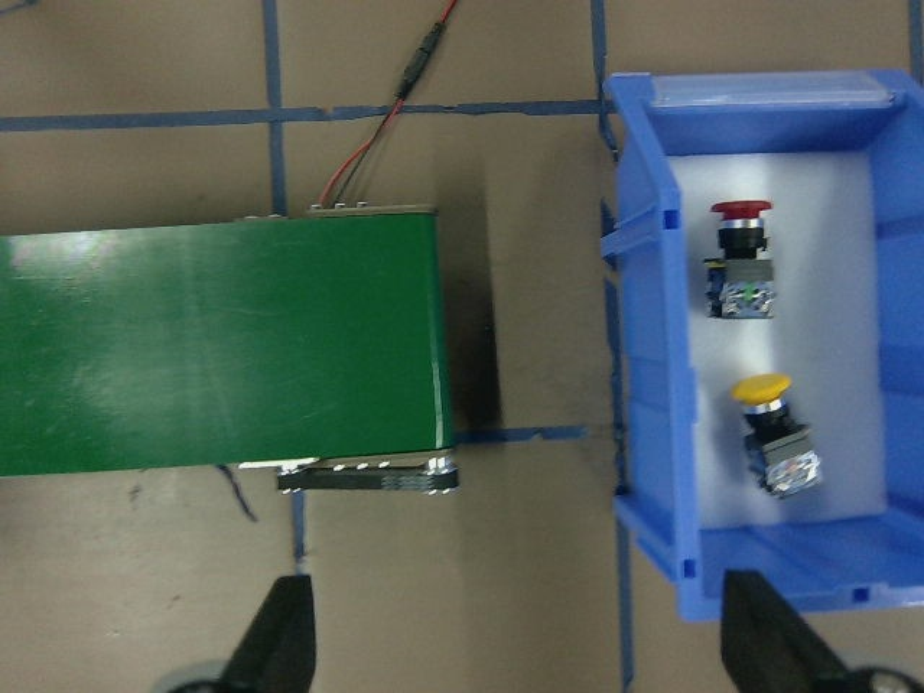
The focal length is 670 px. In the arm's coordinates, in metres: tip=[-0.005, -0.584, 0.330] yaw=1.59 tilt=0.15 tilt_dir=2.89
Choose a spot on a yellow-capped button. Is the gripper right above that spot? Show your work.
Yellow-capped button: pixel (761, 389)
Where the gripper would land: (465, 442)
Error right in the picture ≈ 0.194 m
Error up in the picture ≈ 0.037 m
Picture right, in the arm's axes = (cos(yaw), sin(yaw)) = (cos(1.59), sin(1.59)) = (-0.019, 1.000)
Picture up, in the arm's axes = (-sin(yaw), cos(yaw)) = (-1.000, -0.019)
Move = error right · picture right + error up · picture up = 0.194 · (-0.019, 1.000) + 0.037 · (-1.000, -0.019) = (-0.041, 0.193) m
New position = tip + move = (-0.005, -0.584) + (-0.041, 0.193) = (-0.046, -0.391) m
Distance to move = √((-0.041)² + 0.193²) = 0.197 m
Lined up (within 0.02 m)? 0.197 ≥ 0.02, so no
